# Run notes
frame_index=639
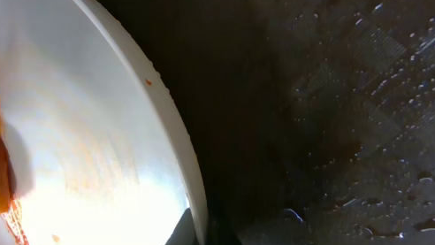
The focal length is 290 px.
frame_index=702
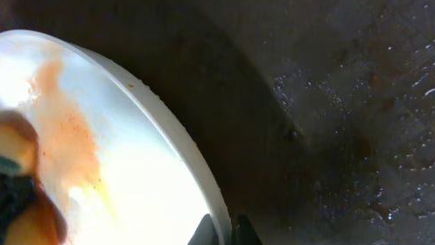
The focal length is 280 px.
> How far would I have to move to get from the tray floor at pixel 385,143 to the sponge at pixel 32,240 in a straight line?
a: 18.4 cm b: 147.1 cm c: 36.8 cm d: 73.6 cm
a
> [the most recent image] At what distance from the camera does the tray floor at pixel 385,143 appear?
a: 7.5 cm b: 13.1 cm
a
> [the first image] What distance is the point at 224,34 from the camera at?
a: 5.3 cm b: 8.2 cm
b
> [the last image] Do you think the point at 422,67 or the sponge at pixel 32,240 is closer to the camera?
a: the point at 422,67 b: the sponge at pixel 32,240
a
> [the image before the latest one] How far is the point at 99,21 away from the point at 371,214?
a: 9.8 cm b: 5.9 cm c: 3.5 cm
a
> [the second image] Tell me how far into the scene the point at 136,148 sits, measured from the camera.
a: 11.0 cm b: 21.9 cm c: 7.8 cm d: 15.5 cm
a
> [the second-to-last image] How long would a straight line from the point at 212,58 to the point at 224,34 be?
0.8 cm.
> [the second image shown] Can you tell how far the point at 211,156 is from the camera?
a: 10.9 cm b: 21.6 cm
a
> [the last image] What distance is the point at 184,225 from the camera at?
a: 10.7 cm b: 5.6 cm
a
